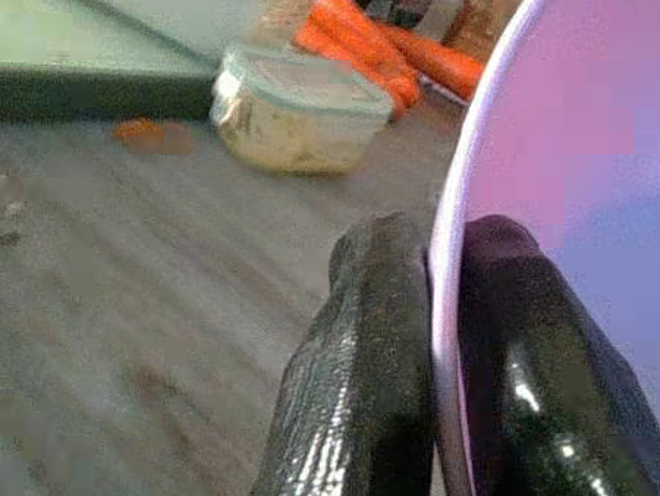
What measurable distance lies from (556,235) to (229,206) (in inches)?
6.79

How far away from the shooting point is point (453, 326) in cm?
6.8

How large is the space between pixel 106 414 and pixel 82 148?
135 mm

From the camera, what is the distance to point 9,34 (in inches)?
10.64

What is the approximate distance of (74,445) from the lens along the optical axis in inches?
5.84

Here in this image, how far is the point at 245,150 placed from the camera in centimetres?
29.2

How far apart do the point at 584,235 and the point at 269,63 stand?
0.697 feet

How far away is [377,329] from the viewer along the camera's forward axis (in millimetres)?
64

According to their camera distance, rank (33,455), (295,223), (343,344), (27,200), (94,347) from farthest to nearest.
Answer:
(295,223) → (27,200) → (94,347) → (33,455) → (343,344)

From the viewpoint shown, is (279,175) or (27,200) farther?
(279,175)

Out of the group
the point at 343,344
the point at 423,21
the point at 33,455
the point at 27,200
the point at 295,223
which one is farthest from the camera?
the point at 423,21

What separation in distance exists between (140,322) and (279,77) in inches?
5.68

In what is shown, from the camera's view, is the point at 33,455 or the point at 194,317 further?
the point at 194,317

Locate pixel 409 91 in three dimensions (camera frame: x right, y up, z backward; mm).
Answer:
(60, 117, -436)

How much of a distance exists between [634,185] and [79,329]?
0.151 meters

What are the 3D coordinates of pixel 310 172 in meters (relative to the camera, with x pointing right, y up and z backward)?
(-0.010, 0.039, -0.311)

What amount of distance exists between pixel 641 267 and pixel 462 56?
19.53 inches

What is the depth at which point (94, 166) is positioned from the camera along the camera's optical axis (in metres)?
0.247

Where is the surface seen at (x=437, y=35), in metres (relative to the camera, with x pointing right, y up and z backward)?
(0.118, 0.231, -0.632)

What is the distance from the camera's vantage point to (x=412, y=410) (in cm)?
5.9

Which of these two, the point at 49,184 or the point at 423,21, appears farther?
the point at 423,21

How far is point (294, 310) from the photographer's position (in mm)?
219

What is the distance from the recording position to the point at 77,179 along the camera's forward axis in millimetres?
235
